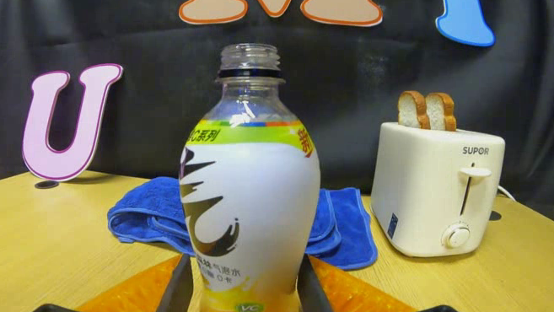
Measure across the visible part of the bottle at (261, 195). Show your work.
True size: about 5.6 cm
Endpoints: (183, 208), (319, 186)
Size in the image = sqrt((319 - 183)^2 + (208 - 186)^2) = 138 px
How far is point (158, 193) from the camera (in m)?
0.407
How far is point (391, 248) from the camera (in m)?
0.288
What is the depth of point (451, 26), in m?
0.364
